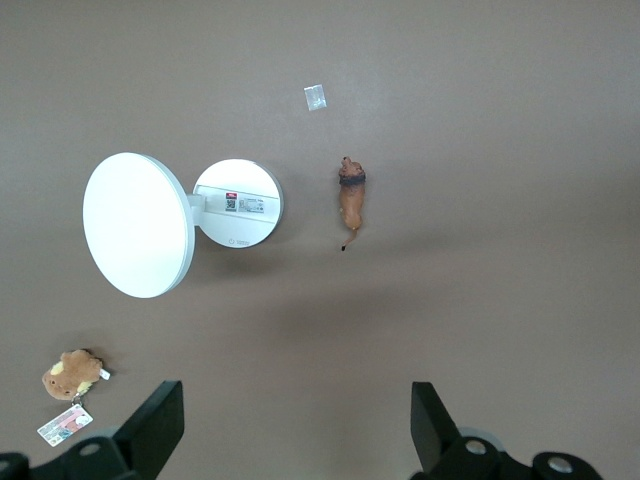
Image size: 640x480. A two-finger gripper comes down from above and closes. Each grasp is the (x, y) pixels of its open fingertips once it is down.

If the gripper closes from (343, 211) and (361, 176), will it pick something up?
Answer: No

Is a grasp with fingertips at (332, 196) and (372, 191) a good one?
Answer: Yes

